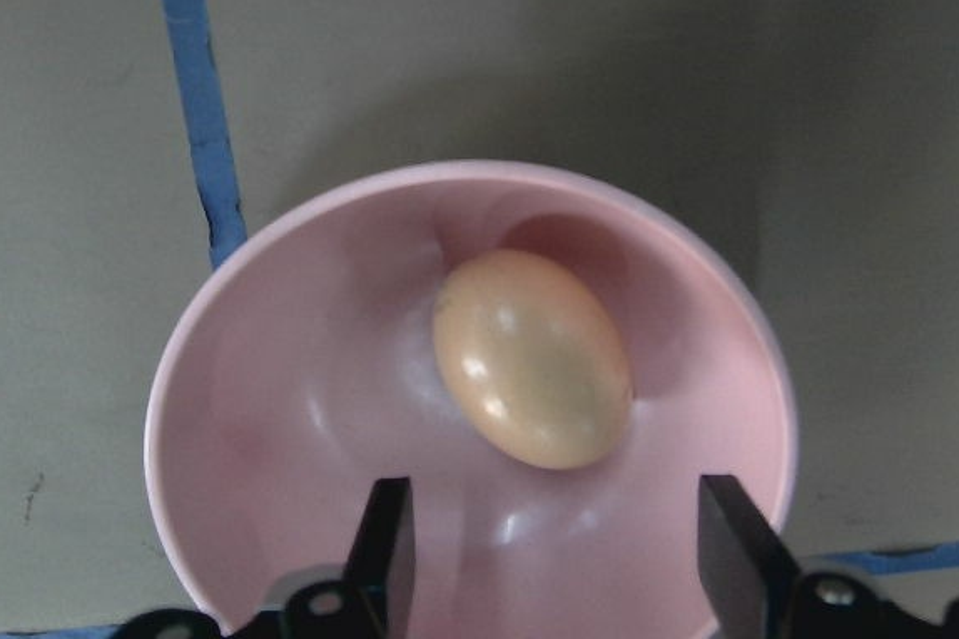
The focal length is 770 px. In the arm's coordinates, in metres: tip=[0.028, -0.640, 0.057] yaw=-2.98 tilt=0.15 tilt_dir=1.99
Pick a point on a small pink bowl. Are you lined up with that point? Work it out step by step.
Small pink bowl: pixel (296, 395)
Spot straight below the gripper: (542, 460)
Error right in the picture ~ -0.060 m
Error up in the picture ~ 0.011 m
Picture right, in the arm's axes = (cos(yaw), sin(yaw)) = (cos(-2.98), sin(-2.98)) = (-0.987, -0.161)
Picture up, in the arm's axes = (-sin(yaw), cos(yaw)) = (0.161, -0.987)
Move = error right * picture right + error up * picture up = -0.060 * (-0.987, -0.161) + 0.011 * (0.161, -0.987) = (0.061, -0.001) m
Target = tip + move = (0.028, -0.640) + (0.061, -0.001) = (0.089, -0.641) m
Length of the move = sqrt(0.061**2 + (-0.001)**2) = 0.061 m
Lined up (within 0.02 m)? 0.061 >= 0.02, so no
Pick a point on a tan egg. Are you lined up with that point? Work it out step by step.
Tan egg: pixel (530, 353)
Spot straight below the gripper: (542, 460)
Error right in the picture ~ -0.003 m
Error up in the picture ~ 0.028 m
Picture right, in the arm's axes = (cos(yaw), sin(yaw)) = (cos(-2.98), sin(-2.98)) = (-0.987, -0.161)
Picture up, in the arm's axes = (-sin(yaw), cos(yaw)) = (0.161, -0.987)
Move = error right * picture right + error up * picture up = -0.003 * (-0.987, -0.161) + 0.028 * (0.161, -0.987) = (0.007, -0.027) m
Target = tip + move = (0.028, -0.640) + (0.007, -0.027) = (0.035, -0.667) m
Length of the move = sqrt(0.007**2 + (-0.027)**2) = 0.028 m
Lined up (within 0.02 m)? 0.028 >= 0.02, so no
